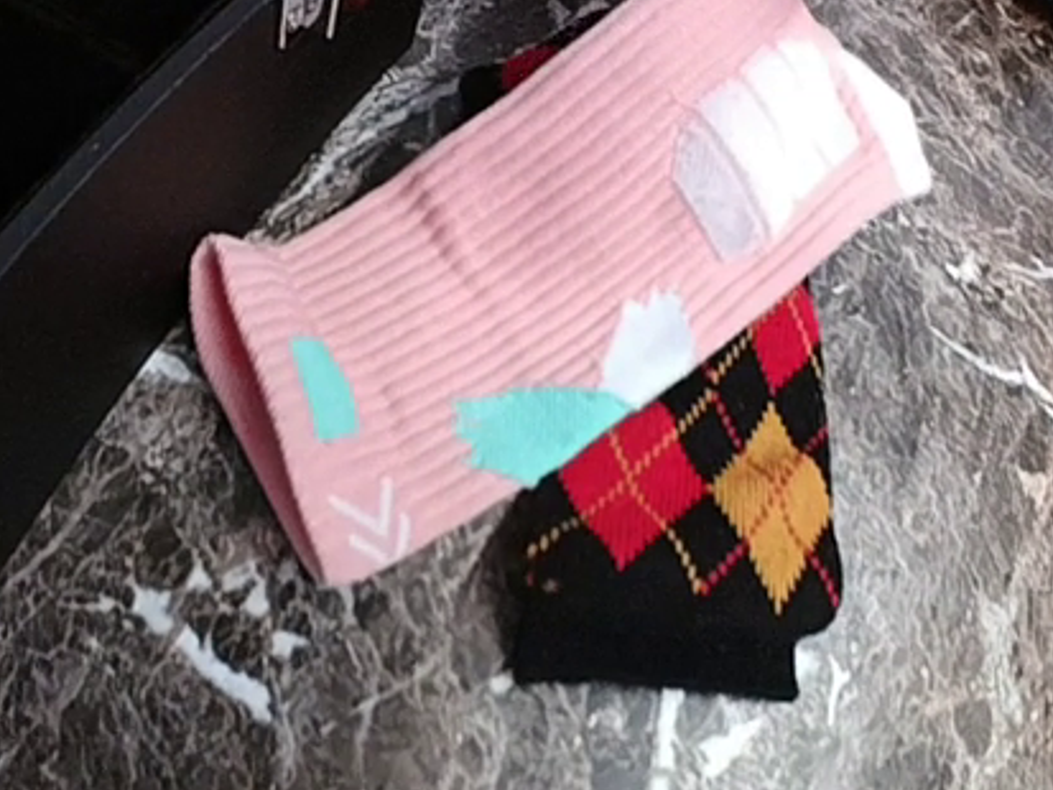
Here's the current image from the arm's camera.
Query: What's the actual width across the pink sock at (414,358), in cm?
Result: 7.9 cm
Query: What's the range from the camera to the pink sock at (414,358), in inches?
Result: 7.9 in
